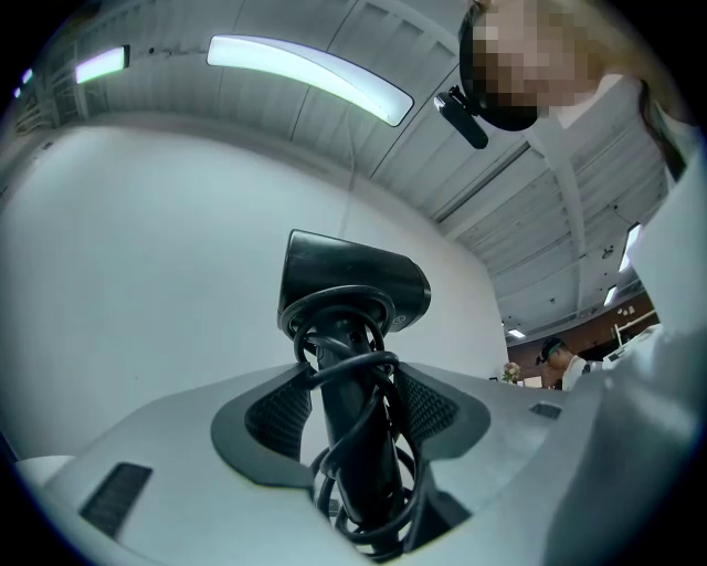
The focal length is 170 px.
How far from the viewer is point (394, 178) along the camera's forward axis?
1.382 m

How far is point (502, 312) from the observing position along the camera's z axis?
280.8 cm

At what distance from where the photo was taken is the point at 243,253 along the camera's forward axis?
22.11 inches

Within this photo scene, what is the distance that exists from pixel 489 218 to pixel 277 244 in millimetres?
2106

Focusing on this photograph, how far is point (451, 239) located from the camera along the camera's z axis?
1.636 m

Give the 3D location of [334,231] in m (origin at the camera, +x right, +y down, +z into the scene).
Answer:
(-0.102, -0.266, 0.837)

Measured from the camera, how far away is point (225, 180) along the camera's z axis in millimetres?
660

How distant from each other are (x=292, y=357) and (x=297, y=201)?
0.760m

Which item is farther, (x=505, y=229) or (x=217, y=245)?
(x=505, y=229)

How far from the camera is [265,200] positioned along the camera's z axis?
2.371 feet

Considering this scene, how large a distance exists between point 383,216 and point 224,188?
1.004 meters

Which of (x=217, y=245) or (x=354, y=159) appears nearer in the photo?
(x=217, y=245)

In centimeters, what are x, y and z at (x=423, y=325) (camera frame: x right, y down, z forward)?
(37.1, 22.7, 83.3)

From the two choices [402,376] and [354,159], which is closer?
[402,376]

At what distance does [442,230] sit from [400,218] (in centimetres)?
71.3

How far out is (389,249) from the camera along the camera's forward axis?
0.990 m

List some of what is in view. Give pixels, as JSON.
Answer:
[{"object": "black cord", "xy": [357, 364]}]

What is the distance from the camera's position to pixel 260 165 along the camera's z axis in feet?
2.705
